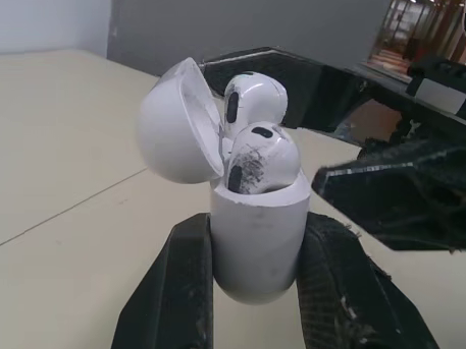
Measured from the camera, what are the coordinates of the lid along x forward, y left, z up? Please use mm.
(71, 8, 12)
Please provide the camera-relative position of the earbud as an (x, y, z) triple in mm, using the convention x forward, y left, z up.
(73, -8, 6)
